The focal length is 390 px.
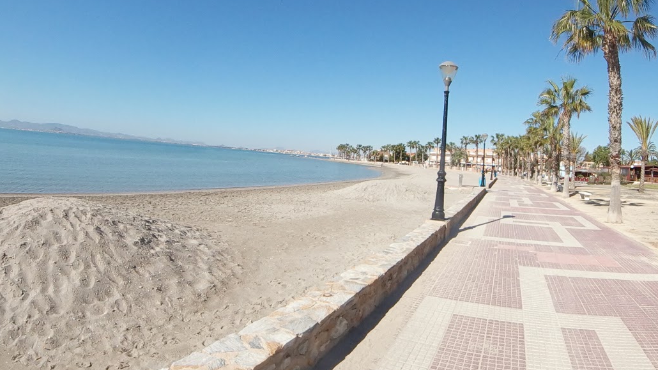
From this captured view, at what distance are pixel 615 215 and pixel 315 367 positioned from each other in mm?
13944

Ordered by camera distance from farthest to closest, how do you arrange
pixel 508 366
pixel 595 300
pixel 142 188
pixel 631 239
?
pixel 142 188 > pixel 631 239 > pixel 595 300 > pixel 508 366

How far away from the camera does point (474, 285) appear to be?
6149mm

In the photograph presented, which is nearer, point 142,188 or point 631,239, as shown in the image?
point 631,239

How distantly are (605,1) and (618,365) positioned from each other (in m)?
15.5

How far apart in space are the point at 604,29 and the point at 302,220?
45.6 feet

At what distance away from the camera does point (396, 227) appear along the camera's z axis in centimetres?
1285

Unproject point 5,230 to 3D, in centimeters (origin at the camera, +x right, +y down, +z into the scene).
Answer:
(-493, 65, 662)

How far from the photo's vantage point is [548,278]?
6.46m

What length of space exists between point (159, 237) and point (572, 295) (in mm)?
7543

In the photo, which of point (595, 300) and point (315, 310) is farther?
point (595, 300)

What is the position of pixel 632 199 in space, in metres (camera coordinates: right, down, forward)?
(19.79, 0.94, 23.65)

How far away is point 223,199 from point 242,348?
18177 mm

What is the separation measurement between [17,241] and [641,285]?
9825 mm

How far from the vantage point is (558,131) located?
124 ft

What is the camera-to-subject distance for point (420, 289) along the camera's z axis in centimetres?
596

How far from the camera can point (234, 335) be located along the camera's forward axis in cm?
335

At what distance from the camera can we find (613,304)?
524cm

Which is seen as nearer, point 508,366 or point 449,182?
point 508,366

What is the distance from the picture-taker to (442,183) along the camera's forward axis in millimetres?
10018

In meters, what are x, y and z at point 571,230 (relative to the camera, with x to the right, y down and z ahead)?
(7.43, 1.38, 11.36)

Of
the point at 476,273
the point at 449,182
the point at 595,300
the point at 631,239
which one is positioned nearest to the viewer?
the point at 595,300

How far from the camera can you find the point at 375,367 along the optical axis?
3836 millimetres
